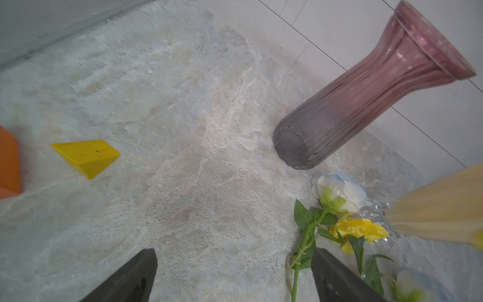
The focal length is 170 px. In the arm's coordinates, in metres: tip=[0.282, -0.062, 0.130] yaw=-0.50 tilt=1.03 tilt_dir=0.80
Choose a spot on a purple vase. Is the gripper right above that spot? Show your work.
Purple vase: pixel (413, 61)
Spot straight below the gripper: (191, 256)
Offset right in the image ≈ 0.172 m
Offset up in the image ≈ 0.165 m
Image right, in the arm's axes = (cos(yaw), sin(yaw)) = (cos(-0.50), sin(-0.50)) = (0.878, -0.479)
Image up, in the arm's axes = (-sin(yaw), cos(yaw)) = (0.479, 0.878)
Move = offset right * image right + offset up * image up = 0.172 * (0.878, -0.479) + 0.165 * (0.479, 0.878) = (0.230, 0.062) m
Target = tip + move = (0.282, -0.062) + (0.230, 0.062) = (0.512, 0.000) m
Length of the move = sqrt(0.230^2 + 0.062^2) = 0.238 m
Lined up (within 0.02 m)? 0.238 >= 0.02, so no
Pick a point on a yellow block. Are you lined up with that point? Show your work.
Yellow block: pixel (89, 155)
Spot straight below the gripper: (191, 256)
Offset right in the image ≈ -0.119 m
Offset up in the image ≈ 0.086 m
Image right, in the arm's axes = (cos(yaw), sin(yaw)) = (cos(-0.50), sin(-0.50)) = (0.878, -0.479)
Image up, in the arm's axes = (-sin(yaw), cos(yaw)) = (0.479, 0.878)
Move = offset right * image right + offset up * image up = -0.119 * (0.878, -0.479) + 0.086 * (0.479, 0.878) = (-0.063, 0.133) m
Target = tip + move = (0.282, -0.062) + (-0.063, 0.133) = (0.219, 0.071) m
Length of the move = sqrt((-0.063)^2 + 0.133^2) = 0.147 m
Lined up (within 0.02 m)? 0.147 >= 0.02, so no
